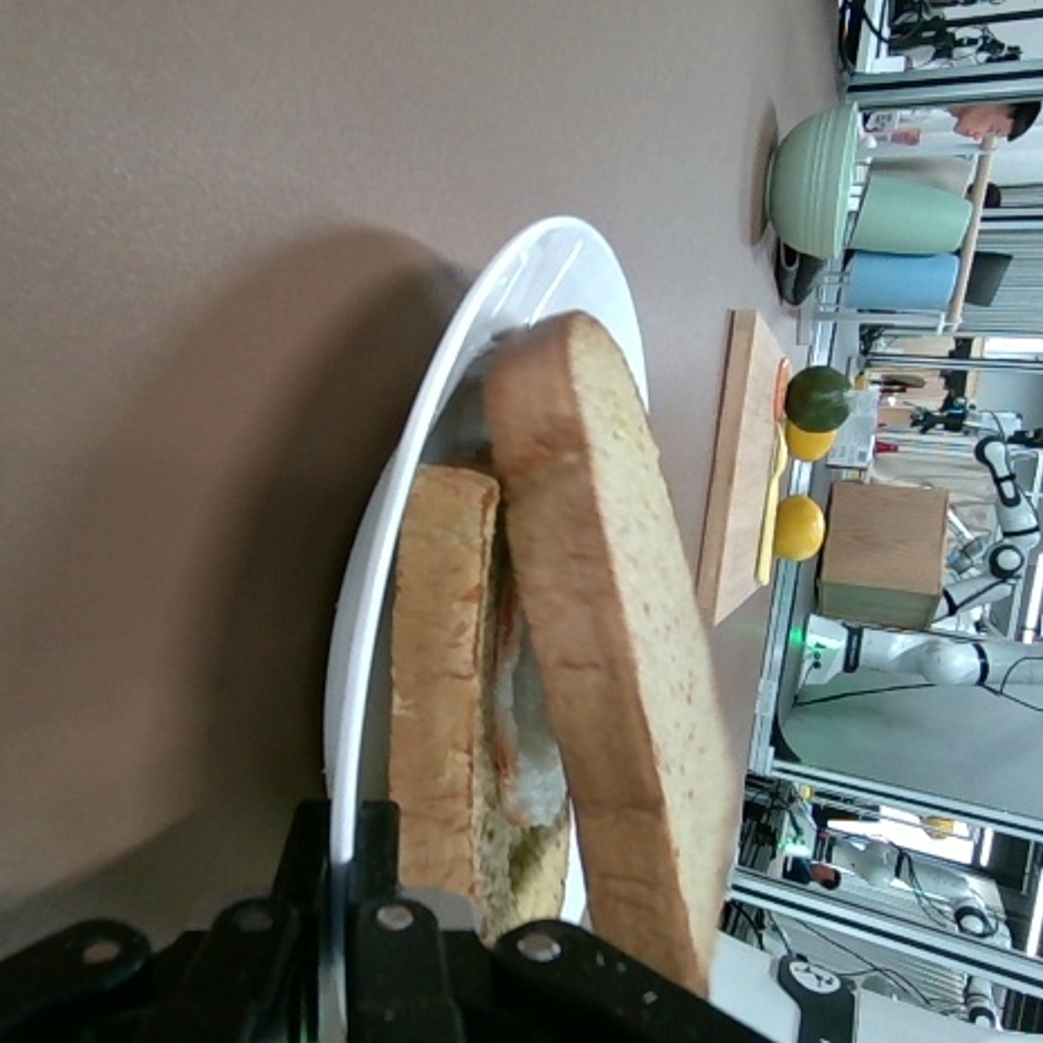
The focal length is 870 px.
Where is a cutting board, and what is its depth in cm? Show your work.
Pixel: (754, 355)
Endpoints: (724, 615), (757, 311)
Size in the image = √((757 − 724)² + (615 − 311)²) = 306 px
True size ≈ 24.4 cm
Depth = focal length × true size ÷ size in the image = 870 × 24.4 ÷ 306 = 69.4 cm
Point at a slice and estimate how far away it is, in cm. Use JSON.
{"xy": [604, 579], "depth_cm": 16.0}
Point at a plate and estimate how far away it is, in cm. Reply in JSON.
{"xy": [555, 268], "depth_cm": 21.1}
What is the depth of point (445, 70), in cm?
20.7
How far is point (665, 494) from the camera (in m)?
0.218
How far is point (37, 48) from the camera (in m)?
0.111
